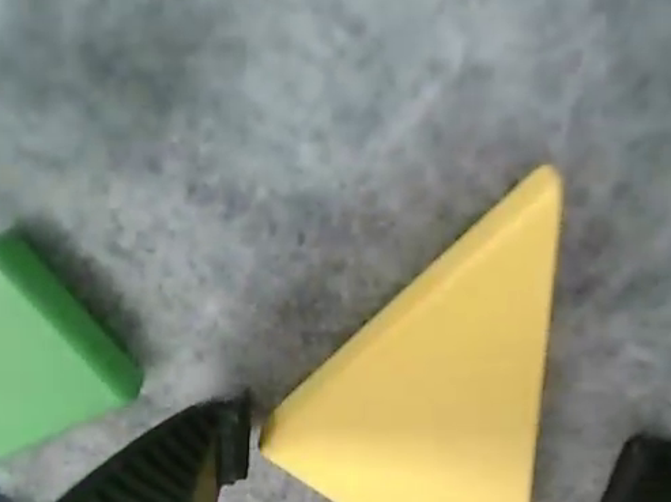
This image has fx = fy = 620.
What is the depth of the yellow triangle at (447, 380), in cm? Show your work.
Actual size ≈ 3.8 cm
Endpoints: (318, 367), (542, 391)
Size in the image = √((542 - 318)² + (391 - 367)²) = 225 px
Depth = focal length × actual size / size in the image = 620 × 3.8 / 225 = 10.5 cm
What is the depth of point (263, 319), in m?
0.107
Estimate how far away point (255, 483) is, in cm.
12.9
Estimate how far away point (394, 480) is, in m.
0.116
